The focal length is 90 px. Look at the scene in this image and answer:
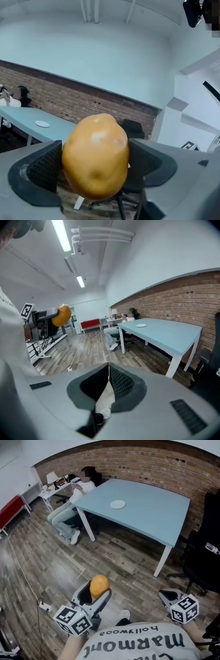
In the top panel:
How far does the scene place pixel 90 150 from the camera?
74 mm

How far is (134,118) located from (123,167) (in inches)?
60.13

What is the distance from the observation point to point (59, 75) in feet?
4.029

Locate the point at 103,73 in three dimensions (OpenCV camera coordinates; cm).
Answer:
(-9.8, -58.8, 134.4)

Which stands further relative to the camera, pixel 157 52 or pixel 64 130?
pixel 157 52

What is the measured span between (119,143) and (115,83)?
53.69 inches

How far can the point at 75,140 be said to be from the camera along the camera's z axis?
7.8 cm

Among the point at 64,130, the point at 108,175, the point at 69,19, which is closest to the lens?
the point at 108,175

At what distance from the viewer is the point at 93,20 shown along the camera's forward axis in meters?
1.297

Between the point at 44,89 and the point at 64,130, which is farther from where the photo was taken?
the point at 44,89

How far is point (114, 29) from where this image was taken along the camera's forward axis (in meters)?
1.376

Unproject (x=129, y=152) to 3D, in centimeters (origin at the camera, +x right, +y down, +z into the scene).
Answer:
(2.3, 4.8, 9.8)

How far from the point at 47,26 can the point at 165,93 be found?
284.7 cm

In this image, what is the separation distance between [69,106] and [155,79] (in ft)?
5.163

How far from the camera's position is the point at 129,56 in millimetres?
1419

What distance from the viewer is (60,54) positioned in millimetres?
1222

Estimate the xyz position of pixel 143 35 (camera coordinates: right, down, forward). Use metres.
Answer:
(0.772, -1.537, 1.474)

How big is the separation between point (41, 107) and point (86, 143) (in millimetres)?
1688

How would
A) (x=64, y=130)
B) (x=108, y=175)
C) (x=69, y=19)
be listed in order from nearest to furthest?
(x=108, y=175), (x=64, y=130), (x=69, y=19)

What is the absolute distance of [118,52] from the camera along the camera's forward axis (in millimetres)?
1386

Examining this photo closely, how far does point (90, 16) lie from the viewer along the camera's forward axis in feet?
3.822

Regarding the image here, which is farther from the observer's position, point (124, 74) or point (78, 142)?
point (124, 74)

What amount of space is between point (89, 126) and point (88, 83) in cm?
132.6
